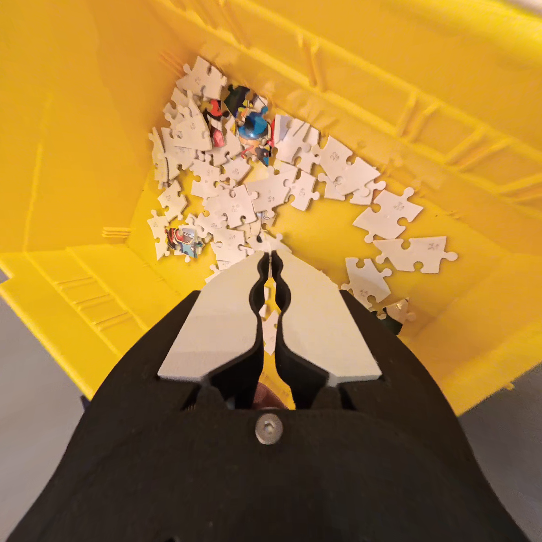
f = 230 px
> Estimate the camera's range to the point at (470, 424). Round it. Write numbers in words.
Six inches
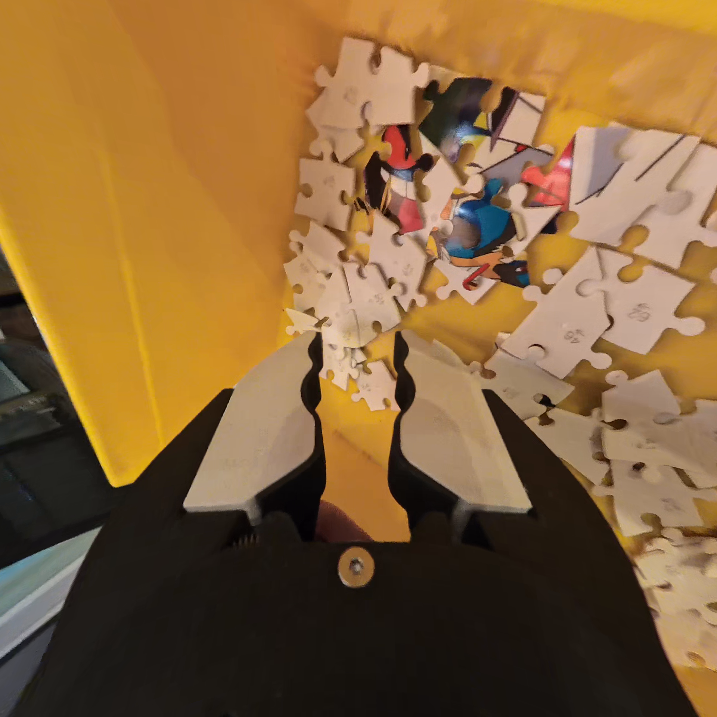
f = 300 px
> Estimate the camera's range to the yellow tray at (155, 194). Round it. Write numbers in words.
Four inches
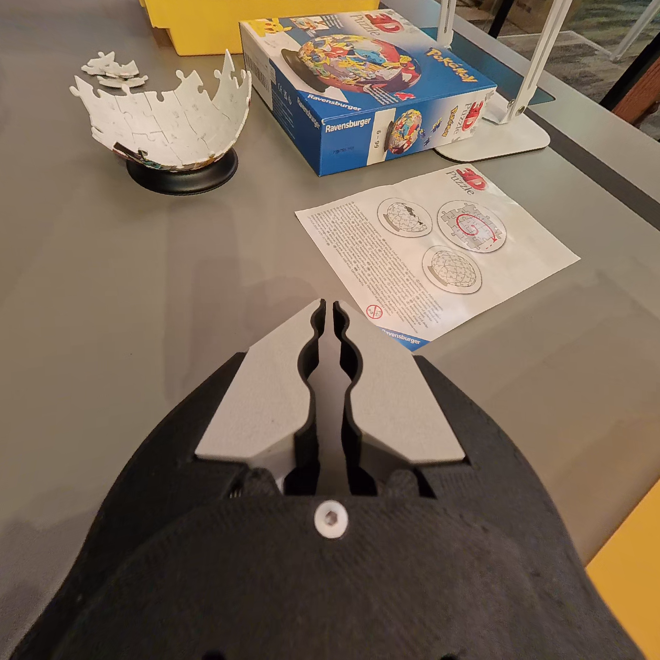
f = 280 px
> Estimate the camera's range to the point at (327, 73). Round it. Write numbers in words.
Ten inches
